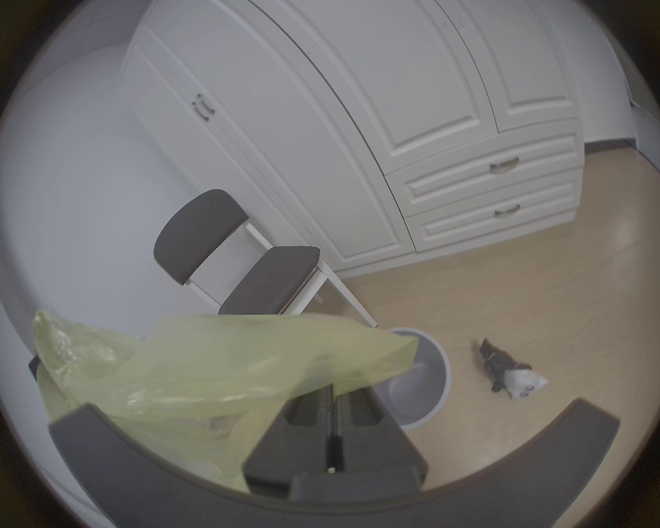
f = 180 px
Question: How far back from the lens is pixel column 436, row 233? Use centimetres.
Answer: In camera coordinates, pixel column 436, row 233 has a depth of 64.7 cm.

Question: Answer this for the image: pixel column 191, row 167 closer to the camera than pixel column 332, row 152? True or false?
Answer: False.

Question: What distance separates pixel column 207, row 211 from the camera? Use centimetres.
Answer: From the viewpoint of this photo, pixel column 207, row 211 is 58.6 cm away.

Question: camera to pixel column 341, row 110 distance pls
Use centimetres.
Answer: In camera coordinates, pixel column 341, row 110 has a depth of 42.1 cm.

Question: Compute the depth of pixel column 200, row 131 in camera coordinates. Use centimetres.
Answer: The camera's distance to pixel column 200, row 131 comes out to 51.6 cm.

